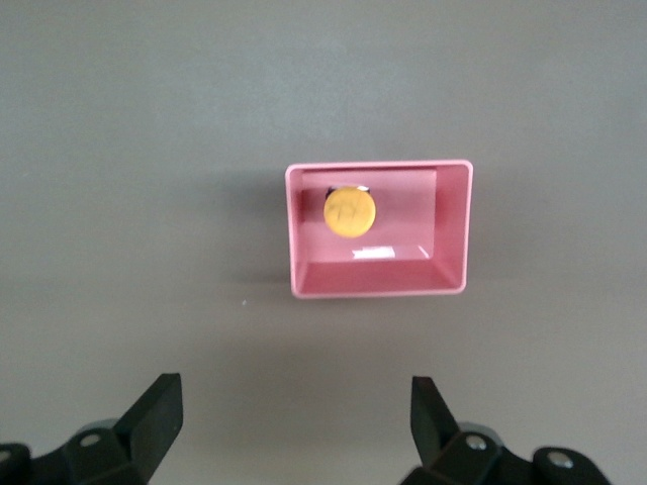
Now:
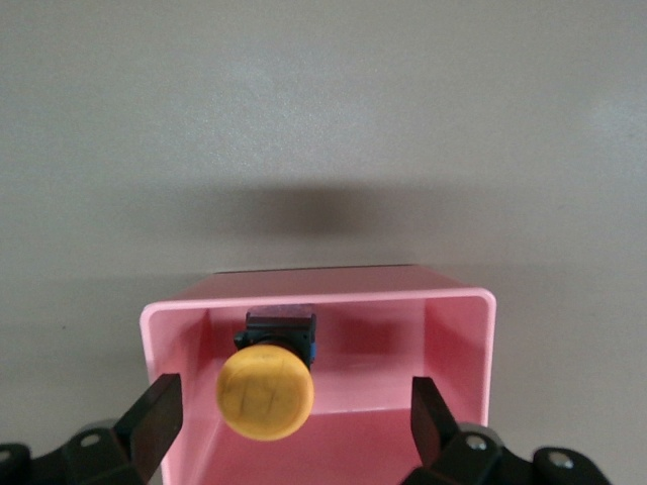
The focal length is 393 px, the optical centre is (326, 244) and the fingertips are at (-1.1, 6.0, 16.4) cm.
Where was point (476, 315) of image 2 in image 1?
[461, 178]
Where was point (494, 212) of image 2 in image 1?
[482, 131]
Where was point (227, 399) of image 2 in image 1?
[331, 212]
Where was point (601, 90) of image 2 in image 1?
[551, 52]
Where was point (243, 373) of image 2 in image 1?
[339, 198]
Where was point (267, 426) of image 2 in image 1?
[351, 227]
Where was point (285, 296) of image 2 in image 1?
[358, 162]
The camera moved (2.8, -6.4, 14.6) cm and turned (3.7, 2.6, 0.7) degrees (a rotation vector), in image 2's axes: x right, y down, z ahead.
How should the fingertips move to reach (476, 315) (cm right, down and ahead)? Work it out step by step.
In image 1: (461, 178)
Lens distortion: small
With the camera's turn undone = (461, 178) rotated by (-3.7, -2.6, -0.7) degrees = (440, 203)
Parallax in y = 203 − 315 = -112 px
Pixels from centre = 203 − 244 = -41 px
Depth = (focal length × move down − pixels from centre × move ahead) / parallax = (393 × (-6.4) − (-41) × 14.6) / (-112) = (-2515.2 − (-598.6)) / (-112) = -1916.6 / (-112) = 17.1 cm
Right of the camera = (x − centre x) × depth / focal length = (476 − 326) × 17.1 / 393 = 6.5 cm
Down from the camera = (y − centre y) × depth / focal length = (315 − 244) × 17.1 / 393 = 3.1 cm
From the fingertips = (right, down, depth) − fingertips = (6.5, 3.1, 17.1) − (-1.1, 6.0, 16.4) = (7.6, -2.9, 0.7) cm
Would the fingertips close on that exact spot? no
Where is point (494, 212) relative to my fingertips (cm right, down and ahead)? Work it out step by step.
In image 1: (482, 131)
Lens distortion: small
With the camera's turn undone = (482, 131) rotated by (-3.7, -2.6, -0.7) degrees = (458, 158)
Parallax in y = 158 − 212 = -54 px
Pixels from centre = 158 − 244 = -86 px
Depth = (focal length × move down − pixels from centre × move ahead) / parallax = (393 × (-6.4) − (-86) × 14.6) / (-54) = (-2515.2 − (-1255.6)) / (-54) = -1259.6 / (-54) = 23.3 cm
Right of the camera = (x − centre x) × depth / focal length = (494 − 326) × 23.3 / 393 = 10.0 cm
Down from the camera = (y − centre y) × depth / focal length = (212 − 244) × 23.3 / 393 = -1.9 cm
From the fingertips = (right, down, depth) − fingertips = (10.0, -1.9, 23.3) − (-1.1, 6.0, 16.4) = (11.1, -7.9, 6.9) cm
Would the fingertips close on that exact spot? no
